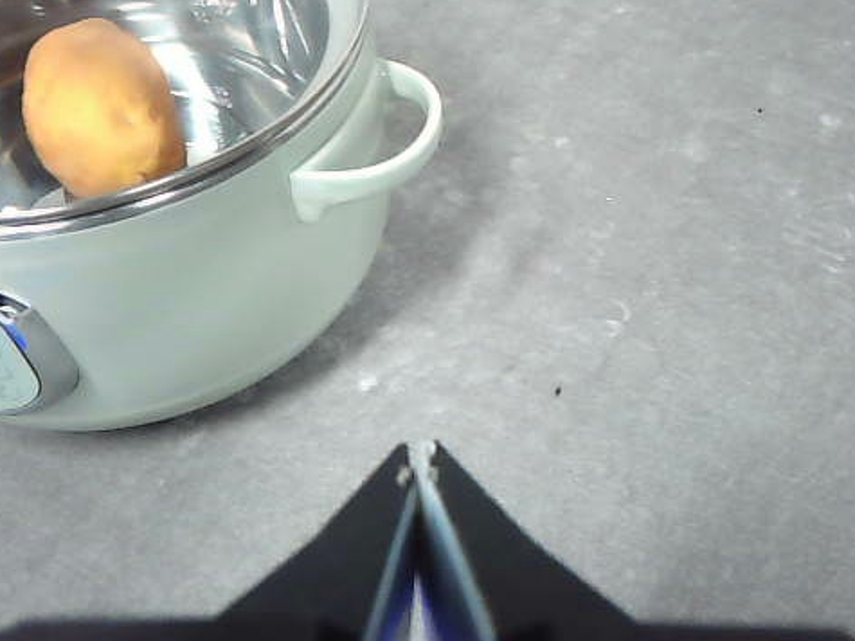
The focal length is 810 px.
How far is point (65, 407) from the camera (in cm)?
30.2
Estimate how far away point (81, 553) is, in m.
0.320
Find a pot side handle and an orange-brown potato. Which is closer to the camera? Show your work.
Pot side handle: pixel (319, 188), depth ≈ 28.0 cm
Orange-brown potato: pixel (99, 110), depth ≈ 32.7 cm
Depths: 28.0 < 32.7
Answer: pot side handle
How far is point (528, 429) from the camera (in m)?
0.354
